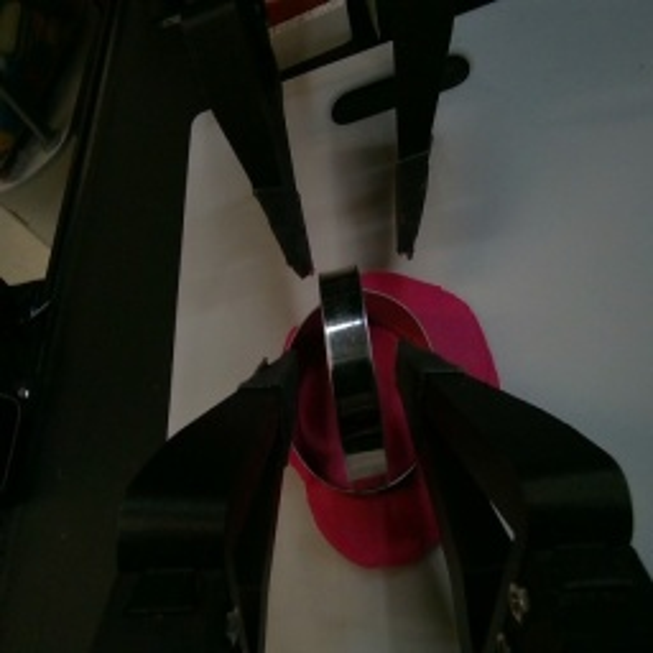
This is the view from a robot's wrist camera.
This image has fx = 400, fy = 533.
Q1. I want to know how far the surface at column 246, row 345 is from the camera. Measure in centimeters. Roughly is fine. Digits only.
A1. 21

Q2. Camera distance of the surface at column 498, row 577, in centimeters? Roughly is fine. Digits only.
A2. 10

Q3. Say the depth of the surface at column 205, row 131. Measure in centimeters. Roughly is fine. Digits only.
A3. 27

